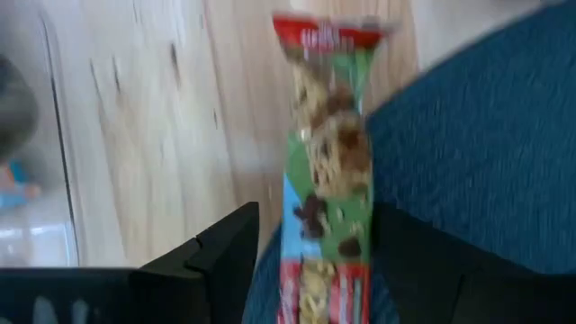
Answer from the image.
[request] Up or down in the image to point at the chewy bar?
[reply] Up, toward the chewy bar.
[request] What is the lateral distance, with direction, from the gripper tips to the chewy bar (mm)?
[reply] For the chewy bar: 2 mm to the right.
